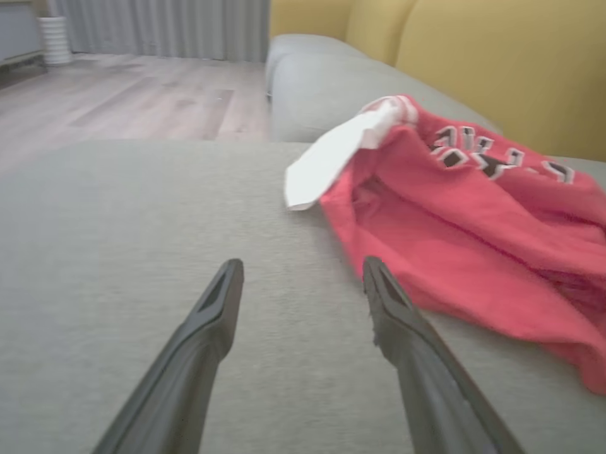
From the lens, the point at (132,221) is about 10.8 in away.
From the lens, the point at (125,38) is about 129.9 in away.
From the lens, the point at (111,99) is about 75.7 in away.
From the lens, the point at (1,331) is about 7.3 in away.
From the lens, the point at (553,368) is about 7.7 in away.
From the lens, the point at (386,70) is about 49.3 in away.
